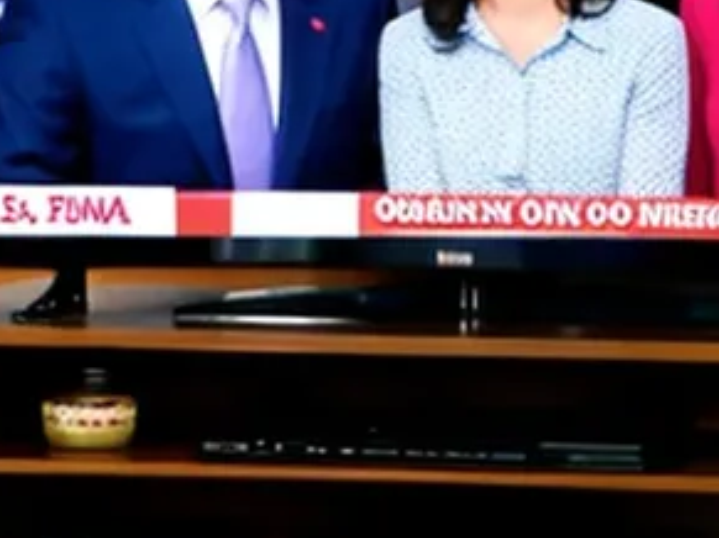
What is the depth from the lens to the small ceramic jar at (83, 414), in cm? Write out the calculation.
Edge pixels: (40, 410), (138, 410)
True span across the view ≈ 11.8 cm
Apparent span = 138 − 40 = 98 px
Focal length ≈ 3180 px
Depth = focal length × true span / apparent span = 3180 × 11.8 / 98 = 382.9 cm
